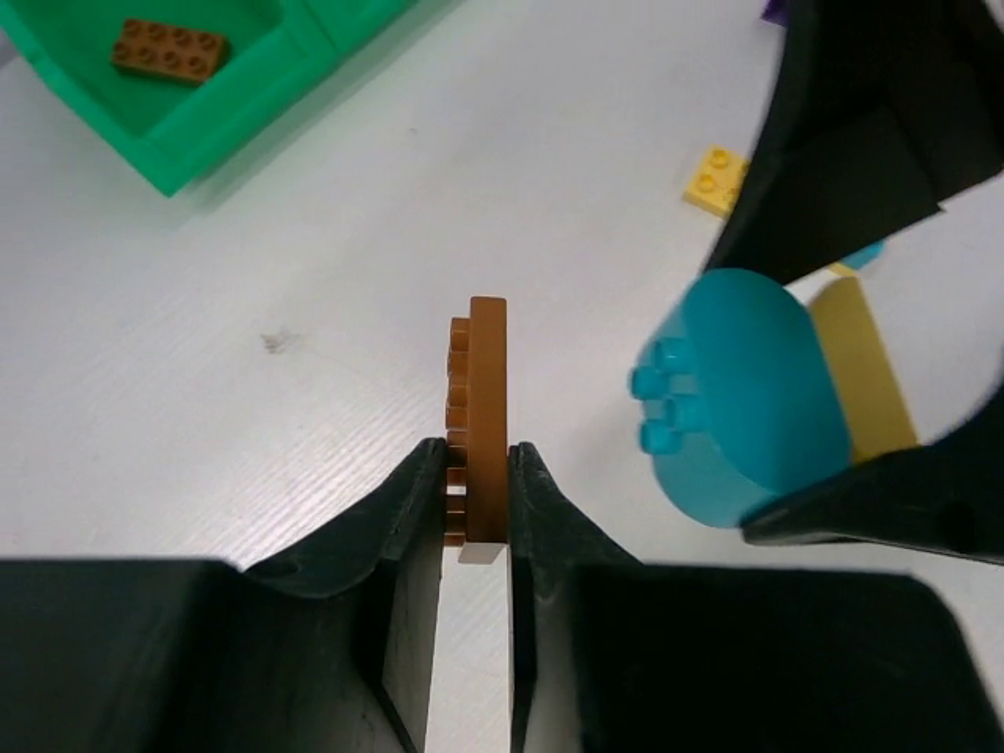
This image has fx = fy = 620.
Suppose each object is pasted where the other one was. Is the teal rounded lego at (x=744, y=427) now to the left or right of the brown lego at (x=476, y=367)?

left

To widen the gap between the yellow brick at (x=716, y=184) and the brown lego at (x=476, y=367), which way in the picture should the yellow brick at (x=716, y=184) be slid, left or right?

right

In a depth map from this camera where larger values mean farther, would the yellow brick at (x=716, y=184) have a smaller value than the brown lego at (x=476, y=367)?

no

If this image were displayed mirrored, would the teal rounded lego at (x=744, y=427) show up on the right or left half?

left

